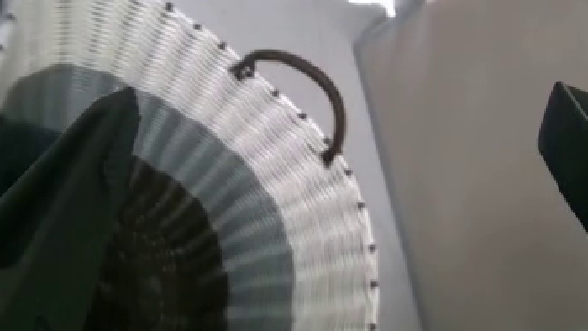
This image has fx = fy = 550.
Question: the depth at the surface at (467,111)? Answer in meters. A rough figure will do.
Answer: 1.15

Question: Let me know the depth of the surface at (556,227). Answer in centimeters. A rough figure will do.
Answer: 101

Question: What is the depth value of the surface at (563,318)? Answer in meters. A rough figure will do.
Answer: 0.99

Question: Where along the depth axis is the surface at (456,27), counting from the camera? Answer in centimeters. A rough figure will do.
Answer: 118

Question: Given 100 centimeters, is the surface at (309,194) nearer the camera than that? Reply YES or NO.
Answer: YES

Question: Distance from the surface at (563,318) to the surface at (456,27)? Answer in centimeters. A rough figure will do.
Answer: 62

